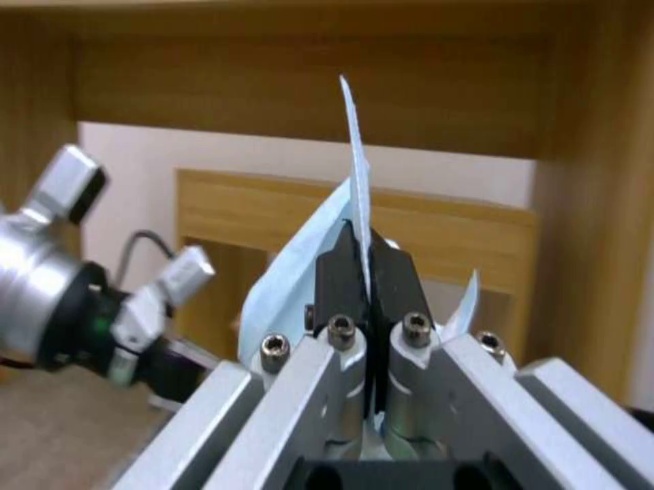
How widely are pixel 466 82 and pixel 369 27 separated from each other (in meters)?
0.232

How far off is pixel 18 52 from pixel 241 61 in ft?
1.809

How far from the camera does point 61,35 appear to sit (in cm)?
89.2

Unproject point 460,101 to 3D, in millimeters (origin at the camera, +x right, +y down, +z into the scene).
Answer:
(288, -237, 733)

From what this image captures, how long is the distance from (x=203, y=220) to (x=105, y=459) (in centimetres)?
52.9

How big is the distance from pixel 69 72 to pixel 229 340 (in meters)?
0.771

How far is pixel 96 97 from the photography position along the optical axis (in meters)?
0.951

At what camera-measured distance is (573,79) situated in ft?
1.888

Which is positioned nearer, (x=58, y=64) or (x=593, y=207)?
(x=593, y=207)

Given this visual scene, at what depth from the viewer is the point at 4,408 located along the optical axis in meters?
0.863

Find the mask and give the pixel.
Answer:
[293,287]

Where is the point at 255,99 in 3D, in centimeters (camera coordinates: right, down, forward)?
(-19.1, -27.7, 84.2)

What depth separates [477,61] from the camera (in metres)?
0.710

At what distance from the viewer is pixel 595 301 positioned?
1.492 feet

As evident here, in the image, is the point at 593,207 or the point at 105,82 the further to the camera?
the point at 105,82

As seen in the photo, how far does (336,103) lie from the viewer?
2.612 feet

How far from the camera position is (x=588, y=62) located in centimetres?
53.0

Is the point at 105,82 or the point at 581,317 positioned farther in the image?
the point at 105,82
